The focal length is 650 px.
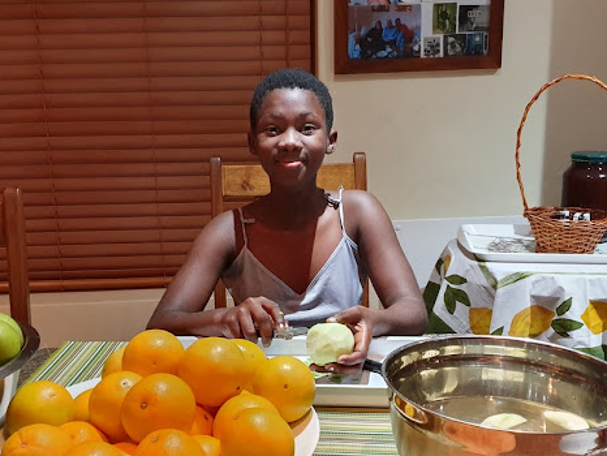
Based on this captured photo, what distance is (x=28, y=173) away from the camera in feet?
7.14

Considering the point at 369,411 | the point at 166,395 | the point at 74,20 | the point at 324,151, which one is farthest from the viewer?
the point at 74,20

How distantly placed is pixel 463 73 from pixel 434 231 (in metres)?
0.53

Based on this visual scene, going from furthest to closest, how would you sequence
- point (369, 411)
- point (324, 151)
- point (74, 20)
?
point (74, 20) > point (324, 151) > point (369, 411)

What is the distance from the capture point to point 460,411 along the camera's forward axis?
0.70m

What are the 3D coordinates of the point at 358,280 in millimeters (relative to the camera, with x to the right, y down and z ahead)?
(127, 122, 1496)

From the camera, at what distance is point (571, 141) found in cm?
221

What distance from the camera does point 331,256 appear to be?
146cm

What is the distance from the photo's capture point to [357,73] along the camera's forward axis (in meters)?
2.13

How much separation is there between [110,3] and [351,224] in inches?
46.5

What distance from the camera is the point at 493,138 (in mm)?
2212

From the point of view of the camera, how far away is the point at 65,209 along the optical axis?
7.25 feet

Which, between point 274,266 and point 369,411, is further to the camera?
point 274,266

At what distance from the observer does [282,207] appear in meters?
1.46

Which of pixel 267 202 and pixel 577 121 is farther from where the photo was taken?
pixel 577 121

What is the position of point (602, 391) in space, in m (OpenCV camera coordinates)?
(0.31, 0.17, 0.68)

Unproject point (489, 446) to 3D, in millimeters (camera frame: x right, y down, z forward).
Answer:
(157, 185, 546)

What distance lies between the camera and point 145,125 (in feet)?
7.15

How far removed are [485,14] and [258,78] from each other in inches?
29.5

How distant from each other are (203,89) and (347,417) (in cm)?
156

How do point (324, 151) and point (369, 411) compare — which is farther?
point (324, 151)

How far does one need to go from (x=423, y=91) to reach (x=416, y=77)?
0.05 m

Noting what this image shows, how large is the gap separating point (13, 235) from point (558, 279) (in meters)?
1.20
